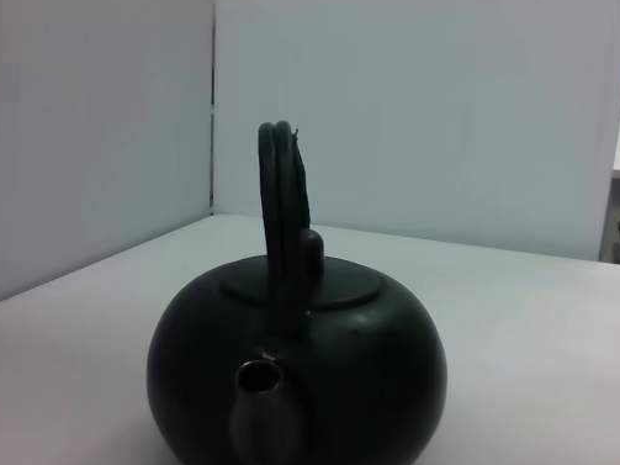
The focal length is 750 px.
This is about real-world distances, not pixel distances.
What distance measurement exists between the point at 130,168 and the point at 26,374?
0.282 m

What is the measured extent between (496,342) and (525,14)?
333 mm

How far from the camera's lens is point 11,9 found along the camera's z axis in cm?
51.5

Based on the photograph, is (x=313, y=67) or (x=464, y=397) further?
(x=313, y=67)

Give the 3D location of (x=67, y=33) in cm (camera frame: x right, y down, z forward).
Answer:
(-18.6, -15.2, 57.2)

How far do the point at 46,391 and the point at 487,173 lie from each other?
47.7 centimetres

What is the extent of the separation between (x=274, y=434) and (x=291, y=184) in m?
0.101

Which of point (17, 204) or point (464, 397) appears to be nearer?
point (464, 397)

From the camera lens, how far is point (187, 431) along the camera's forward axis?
30.5 cm

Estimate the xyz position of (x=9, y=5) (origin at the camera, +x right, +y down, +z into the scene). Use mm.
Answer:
(-207, -156, 513)

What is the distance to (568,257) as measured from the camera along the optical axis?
0.731m

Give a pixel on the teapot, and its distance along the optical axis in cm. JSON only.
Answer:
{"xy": [297, 401], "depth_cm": 26.8}

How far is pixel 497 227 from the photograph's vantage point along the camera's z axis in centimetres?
74.6

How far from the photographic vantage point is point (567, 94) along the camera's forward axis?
0.696 meters

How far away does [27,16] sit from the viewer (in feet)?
1.738

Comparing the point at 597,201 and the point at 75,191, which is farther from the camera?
the point at 597,201

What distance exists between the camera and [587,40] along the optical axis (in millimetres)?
681

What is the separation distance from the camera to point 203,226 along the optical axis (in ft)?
2.555
